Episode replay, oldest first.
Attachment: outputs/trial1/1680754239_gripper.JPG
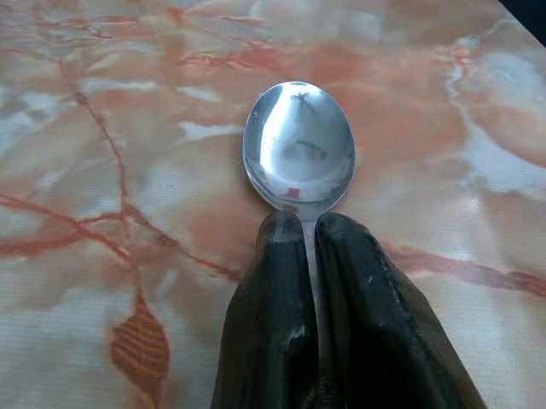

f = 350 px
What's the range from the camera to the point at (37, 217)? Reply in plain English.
The depth is 12.0 centimetres.
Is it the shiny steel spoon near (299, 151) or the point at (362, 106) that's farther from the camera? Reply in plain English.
The point at (362, 106) is further.
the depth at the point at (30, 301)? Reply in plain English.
10.1 centimetres from the camera.
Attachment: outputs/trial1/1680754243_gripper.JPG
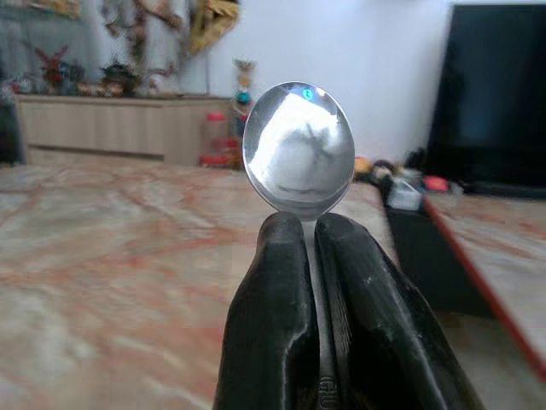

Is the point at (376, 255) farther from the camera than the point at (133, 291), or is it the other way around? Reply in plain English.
That would be the point at (133, 291).
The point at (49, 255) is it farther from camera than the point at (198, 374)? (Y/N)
Y
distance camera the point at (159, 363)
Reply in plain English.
Estimated at 26.2 centimetres.
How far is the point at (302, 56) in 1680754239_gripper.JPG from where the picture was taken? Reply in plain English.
Approximately 19.5 centimetres.
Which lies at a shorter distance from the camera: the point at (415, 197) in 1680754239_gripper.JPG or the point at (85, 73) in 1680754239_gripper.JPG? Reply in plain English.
I'd say the point at (415, 197) in 1680754239_gripper.JPG.
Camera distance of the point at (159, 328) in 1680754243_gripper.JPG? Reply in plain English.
Its depth is about 30.2 centimetres.
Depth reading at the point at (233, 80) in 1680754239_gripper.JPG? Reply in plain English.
17.6 centimetres.
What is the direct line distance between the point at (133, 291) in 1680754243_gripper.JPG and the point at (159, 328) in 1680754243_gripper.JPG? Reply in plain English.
Somewhere around 7.0 centimetres.
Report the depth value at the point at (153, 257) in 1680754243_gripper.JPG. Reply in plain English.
It's roughly 42.7 centimetres from the lens.
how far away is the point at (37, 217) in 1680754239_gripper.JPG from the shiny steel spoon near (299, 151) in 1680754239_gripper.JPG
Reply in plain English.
They're about 9.8 centimetres apart.
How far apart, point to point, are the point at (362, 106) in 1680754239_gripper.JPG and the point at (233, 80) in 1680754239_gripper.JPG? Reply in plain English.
Roughly 6.6 centimetres in a straight line.
